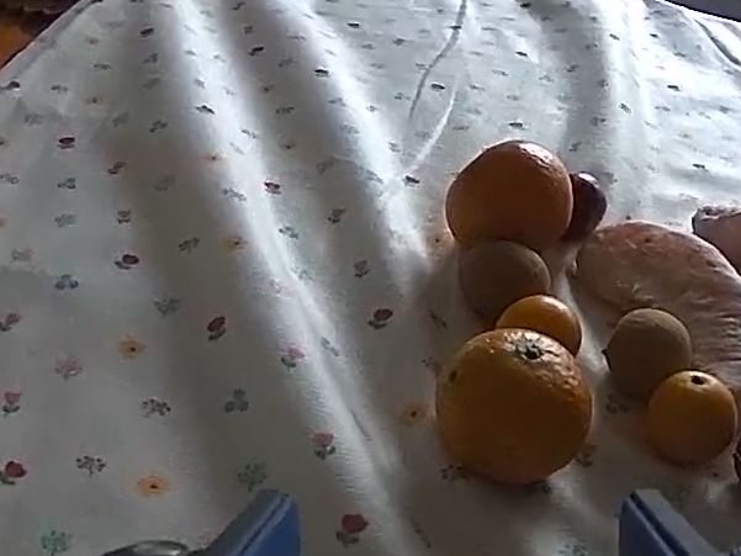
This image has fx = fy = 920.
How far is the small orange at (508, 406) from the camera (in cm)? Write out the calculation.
Physical size ≈ 3.9 cm
Opposite edges: (435, 406), (592, 406)
Size in pixels = 592 - 435 = 157 px
Depth = focal length * physical size / size in pixels = 920 * 3.9 / 157 = 22.9 cm
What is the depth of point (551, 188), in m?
0.297
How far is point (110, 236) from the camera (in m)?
0.285
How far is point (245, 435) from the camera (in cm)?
22.8
